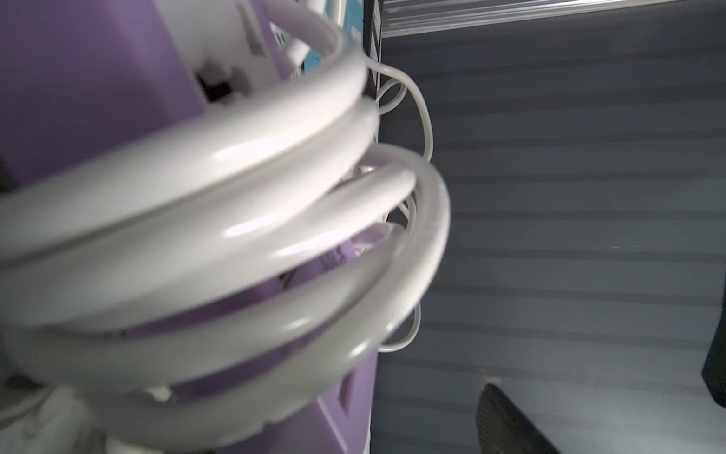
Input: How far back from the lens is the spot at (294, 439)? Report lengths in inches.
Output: 2.5in
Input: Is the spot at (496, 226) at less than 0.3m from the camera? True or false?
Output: False
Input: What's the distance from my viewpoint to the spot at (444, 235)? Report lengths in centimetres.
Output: 6.2cm
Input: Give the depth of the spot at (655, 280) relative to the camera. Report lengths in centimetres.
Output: 46.0cm
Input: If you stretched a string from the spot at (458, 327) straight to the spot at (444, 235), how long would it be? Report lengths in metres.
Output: 0.484m
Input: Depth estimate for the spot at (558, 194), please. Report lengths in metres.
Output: 0.498m
